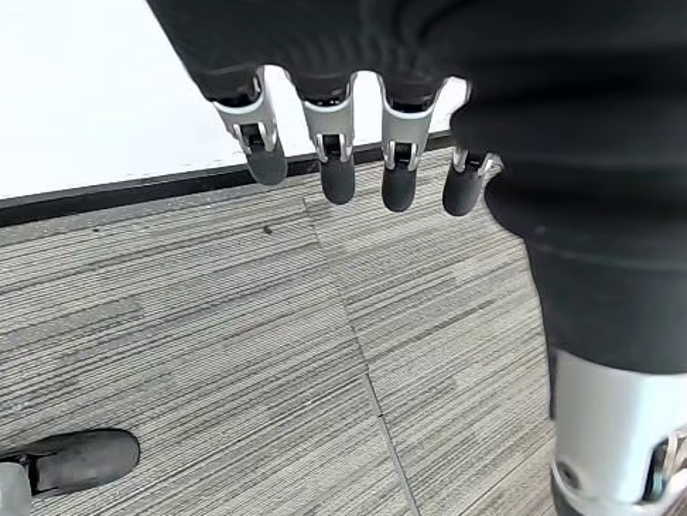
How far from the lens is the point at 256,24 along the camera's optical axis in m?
0.07

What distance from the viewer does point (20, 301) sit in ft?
1.70

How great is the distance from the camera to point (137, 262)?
583mm

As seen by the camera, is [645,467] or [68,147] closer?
[645,467]

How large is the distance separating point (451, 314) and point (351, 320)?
0.22m

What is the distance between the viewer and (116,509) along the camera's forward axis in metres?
0.50

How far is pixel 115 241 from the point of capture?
0.58 m

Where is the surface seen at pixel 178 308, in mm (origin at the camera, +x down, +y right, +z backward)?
(68, -216, -591)

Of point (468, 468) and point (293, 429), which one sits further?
point (468, 468)

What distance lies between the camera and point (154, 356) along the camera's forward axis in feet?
1.85

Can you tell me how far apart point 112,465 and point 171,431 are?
71 millimetres

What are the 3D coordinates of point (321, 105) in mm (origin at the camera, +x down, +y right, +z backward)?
(-45, -6, -140)

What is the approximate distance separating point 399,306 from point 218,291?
0.998 feet

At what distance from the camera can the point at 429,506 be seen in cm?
68.9

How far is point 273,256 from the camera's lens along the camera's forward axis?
2.198 feet

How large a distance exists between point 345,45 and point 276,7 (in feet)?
0.04

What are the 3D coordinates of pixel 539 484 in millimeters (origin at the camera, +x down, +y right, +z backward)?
(448, 388, -821)

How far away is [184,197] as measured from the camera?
2.070 ft

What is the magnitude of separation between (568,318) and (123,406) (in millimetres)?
581

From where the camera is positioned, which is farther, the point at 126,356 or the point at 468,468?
the point at 468,468

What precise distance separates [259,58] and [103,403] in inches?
21.90

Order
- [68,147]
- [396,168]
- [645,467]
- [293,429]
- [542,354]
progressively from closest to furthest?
[645,467]
[396,168]
[68,147]
[293,429]
[542,354]

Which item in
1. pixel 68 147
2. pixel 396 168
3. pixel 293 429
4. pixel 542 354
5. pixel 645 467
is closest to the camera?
pixel 645 467
